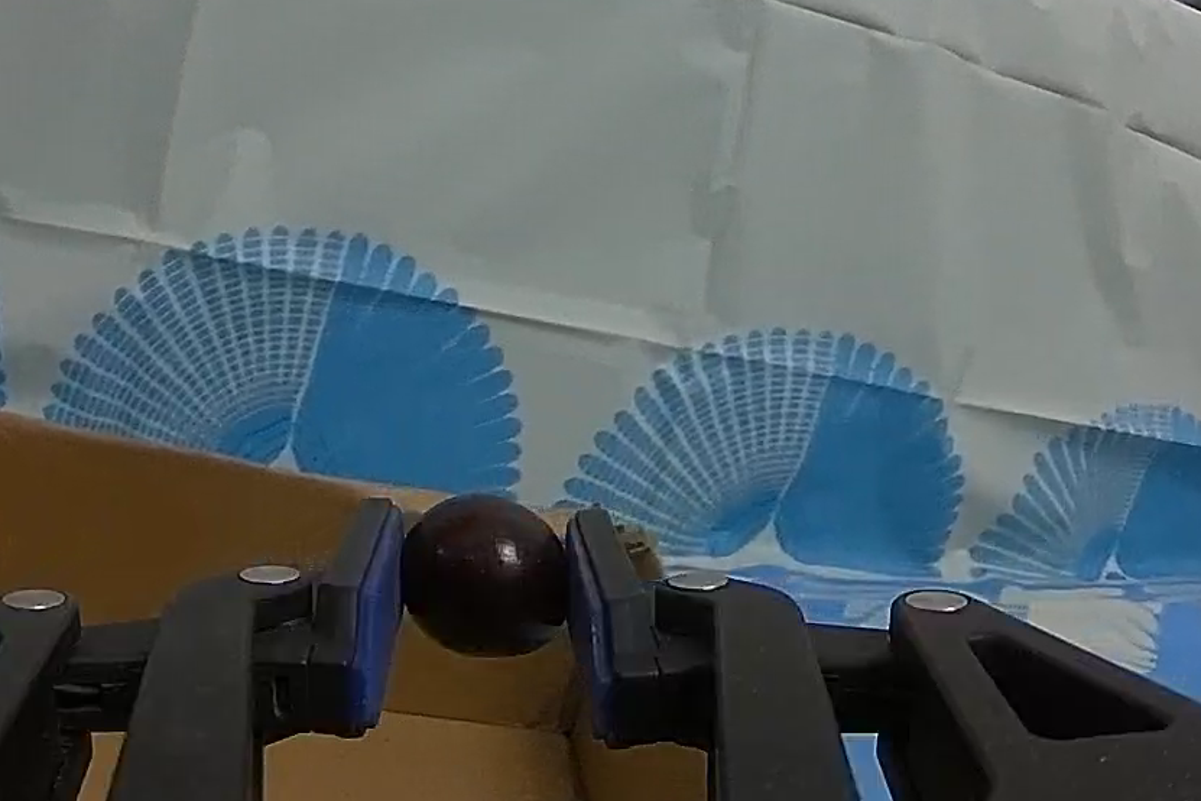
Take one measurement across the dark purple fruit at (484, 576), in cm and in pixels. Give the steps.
True span ≈ 2.0 cm
Opposite edges: (484, 496), (484, 655)
Apparent span = 655 − 496 = 159 px
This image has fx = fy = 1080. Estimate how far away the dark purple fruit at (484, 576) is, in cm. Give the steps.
Distance = focal length × true span / apparent span = 1080 × 2.0 / 159 = 13.6 cm
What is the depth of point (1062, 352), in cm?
66.6
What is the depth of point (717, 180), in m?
0.631
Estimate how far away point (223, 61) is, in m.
0.584
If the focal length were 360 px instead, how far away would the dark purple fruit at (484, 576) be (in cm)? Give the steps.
Distance = focal length × true span / apparent span = 360 × 2.0 / 159 = 4.5 cm
